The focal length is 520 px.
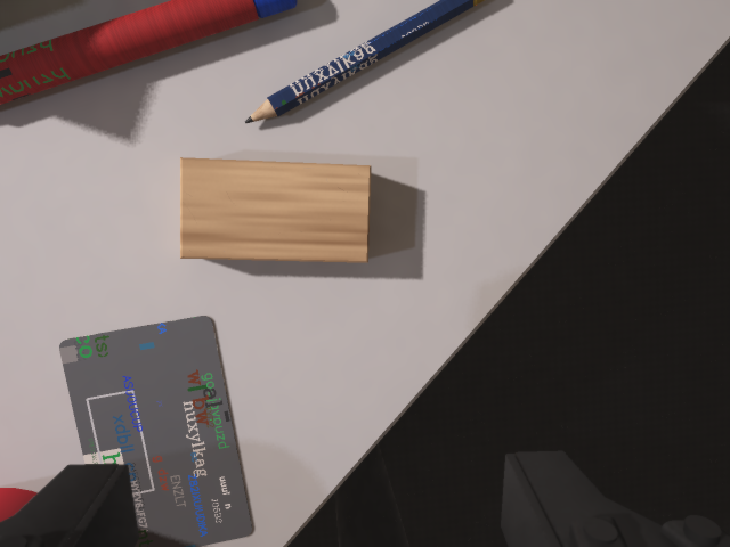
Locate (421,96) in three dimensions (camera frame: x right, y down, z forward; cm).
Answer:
(2.1, -6.5, 19.2)

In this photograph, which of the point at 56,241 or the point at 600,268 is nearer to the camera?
the point at 56,241

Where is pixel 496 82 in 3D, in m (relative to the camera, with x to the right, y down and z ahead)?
(0.049, -0.071, 0.194)

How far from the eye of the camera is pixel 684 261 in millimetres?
1123

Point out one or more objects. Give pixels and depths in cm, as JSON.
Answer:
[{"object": "block", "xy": [274, 211], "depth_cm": 17.3}, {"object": "marker", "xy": [124, 41], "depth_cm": 16.9}, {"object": "pencil", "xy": [361, 57], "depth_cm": 18.2}, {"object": "card", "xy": [162, 427], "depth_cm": 19.2}]

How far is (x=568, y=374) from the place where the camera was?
1.119 metres

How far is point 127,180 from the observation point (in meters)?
0.184

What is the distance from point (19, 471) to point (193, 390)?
0.223 ft

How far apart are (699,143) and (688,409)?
22.71 inches

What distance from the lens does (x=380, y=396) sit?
0.200 metres

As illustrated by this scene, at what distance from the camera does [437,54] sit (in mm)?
191

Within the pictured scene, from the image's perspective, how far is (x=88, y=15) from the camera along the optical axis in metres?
0.179

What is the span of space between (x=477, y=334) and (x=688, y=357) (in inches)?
18.77

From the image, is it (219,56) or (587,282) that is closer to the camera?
(219,56)

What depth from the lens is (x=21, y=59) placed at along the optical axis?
0.543 ft

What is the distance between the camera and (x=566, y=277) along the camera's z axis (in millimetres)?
1100

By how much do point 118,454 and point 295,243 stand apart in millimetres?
103
